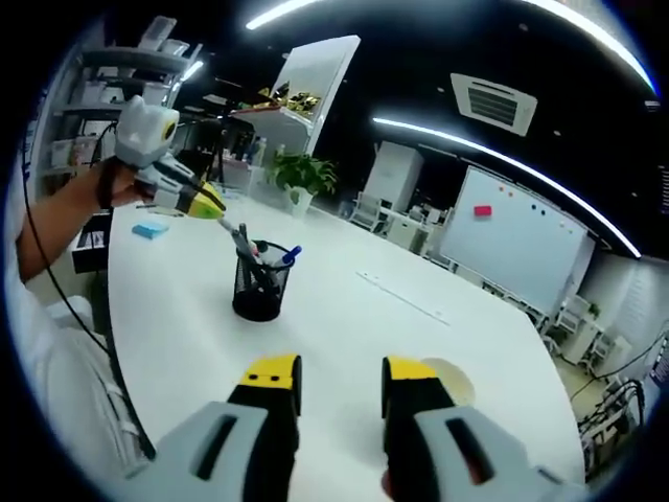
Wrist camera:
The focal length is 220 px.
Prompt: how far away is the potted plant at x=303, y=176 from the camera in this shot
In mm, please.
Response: 974 mm, roughly.

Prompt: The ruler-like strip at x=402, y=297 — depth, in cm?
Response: It's roughly 56.3 cm from the lens.

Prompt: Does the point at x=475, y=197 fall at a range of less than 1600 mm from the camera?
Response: Yes.

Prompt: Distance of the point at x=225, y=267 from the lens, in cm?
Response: Looks like 40.6 cm.

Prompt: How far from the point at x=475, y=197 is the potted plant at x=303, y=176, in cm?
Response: approx 97.4 cm

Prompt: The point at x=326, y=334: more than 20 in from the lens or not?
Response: No.

